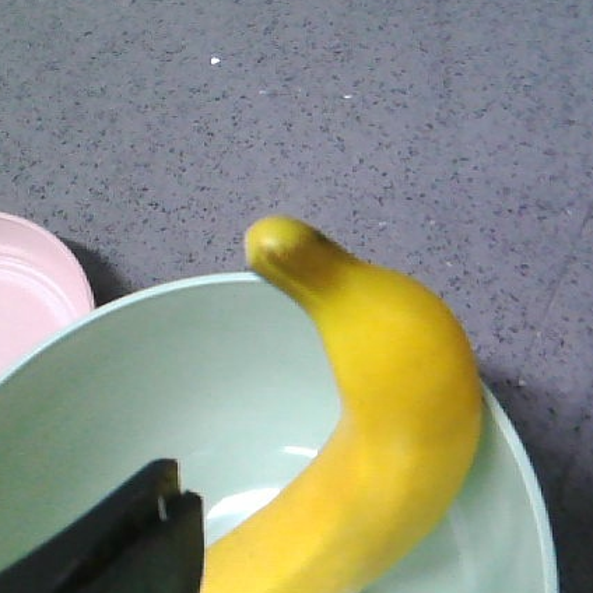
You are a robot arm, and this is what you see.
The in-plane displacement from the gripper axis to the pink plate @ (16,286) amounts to 19.4 cm left and 4.0 cm down.
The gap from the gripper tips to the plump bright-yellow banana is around 6.7 cm.
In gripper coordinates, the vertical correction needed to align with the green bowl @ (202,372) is 4.1 cm down.
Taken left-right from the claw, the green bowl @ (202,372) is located 7.4 cm left.
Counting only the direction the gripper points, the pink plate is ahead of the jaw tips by 23.8 cm.
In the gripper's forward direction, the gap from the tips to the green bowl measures 13.9 cm.
